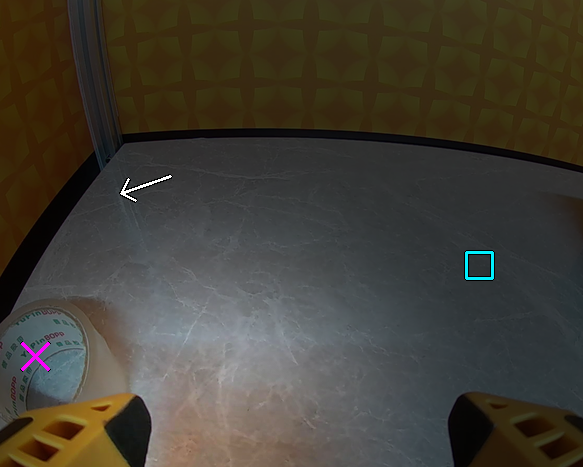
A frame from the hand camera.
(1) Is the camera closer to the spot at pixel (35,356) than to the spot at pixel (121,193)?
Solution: Yes.
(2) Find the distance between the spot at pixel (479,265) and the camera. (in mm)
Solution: 257 mm.
